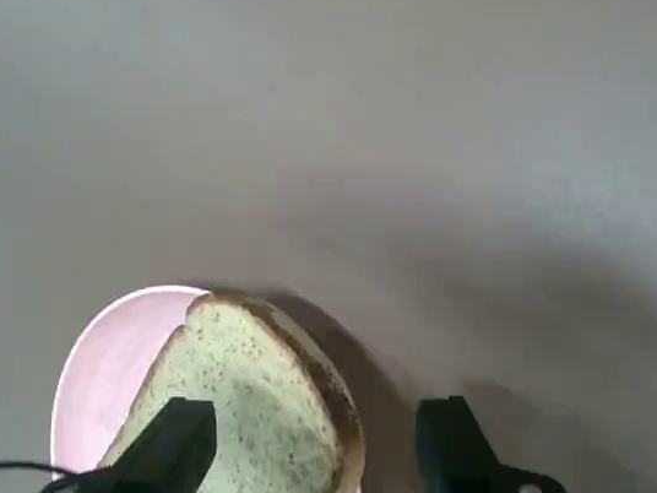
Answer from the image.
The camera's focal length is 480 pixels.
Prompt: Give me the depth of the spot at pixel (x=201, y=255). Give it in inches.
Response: 10.4in

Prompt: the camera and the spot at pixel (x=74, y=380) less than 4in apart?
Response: no

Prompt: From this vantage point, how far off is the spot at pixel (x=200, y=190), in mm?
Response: 266mm

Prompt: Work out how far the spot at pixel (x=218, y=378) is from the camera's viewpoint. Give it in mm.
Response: 192mm

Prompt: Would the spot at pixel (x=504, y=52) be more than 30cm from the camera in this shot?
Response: no

